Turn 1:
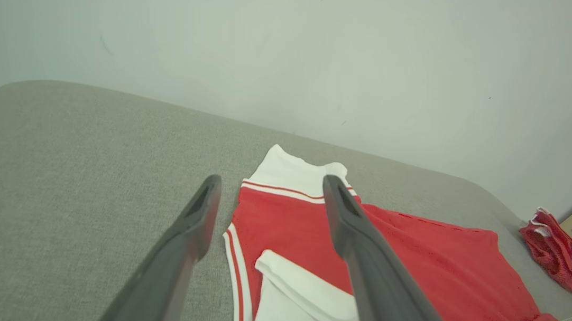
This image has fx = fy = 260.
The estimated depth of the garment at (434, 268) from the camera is 0.308 metres.
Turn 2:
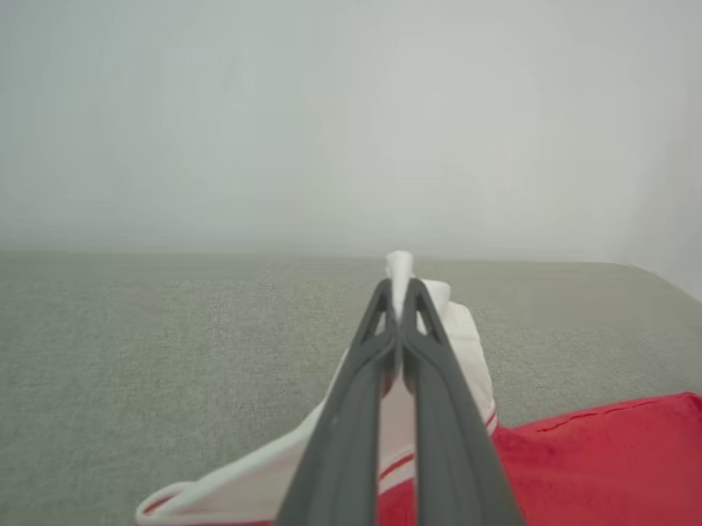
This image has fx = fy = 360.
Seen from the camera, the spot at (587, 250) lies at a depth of 0.687 metres.
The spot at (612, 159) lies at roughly 0.571 metres from the camera.
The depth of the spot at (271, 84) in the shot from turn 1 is 0.598 metres.
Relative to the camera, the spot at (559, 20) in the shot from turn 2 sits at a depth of 0.421 metres.
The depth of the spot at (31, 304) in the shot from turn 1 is 0.149 metres.
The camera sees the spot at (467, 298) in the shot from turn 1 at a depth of 0.294 metres.
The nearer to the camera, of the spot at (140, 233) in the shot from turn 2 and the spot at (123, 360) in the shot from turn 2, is the spot at (123, 360) in the shot from turn 2.
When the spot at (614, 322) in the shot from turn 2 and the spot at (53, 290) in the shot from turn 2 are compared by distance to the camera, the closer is the spot at (53, 290) in the shot from turn 2.
